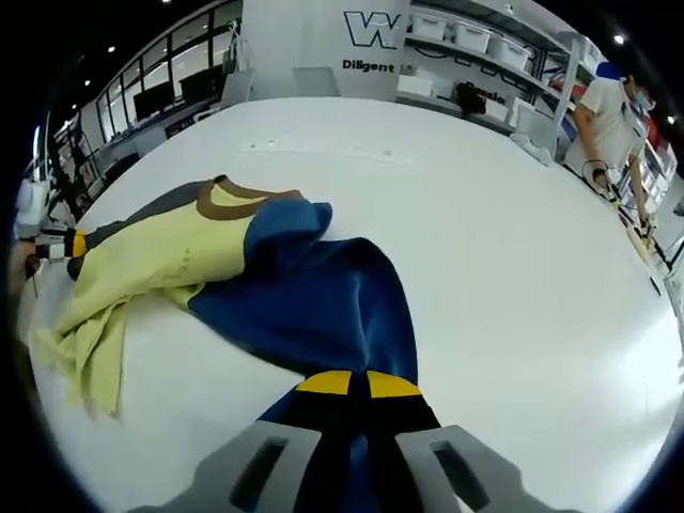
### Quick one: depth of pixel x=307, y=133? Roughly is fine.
Approx. 36 centimeters

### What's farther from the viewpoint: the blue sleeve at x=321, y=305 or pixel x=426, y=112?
Pixel x=426, y=112

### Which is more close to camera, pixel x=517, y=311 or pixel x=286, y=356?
Pixel x=286, y=356

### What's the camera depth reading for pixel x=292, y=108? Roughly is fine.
Approx. 54 centimeters

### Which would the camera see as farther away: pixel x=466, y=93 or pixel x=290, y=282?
Pixel x=466, y=93

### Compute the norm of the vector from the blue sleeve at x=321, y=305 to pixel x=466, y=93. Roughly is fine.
Approx. 217 centimeters

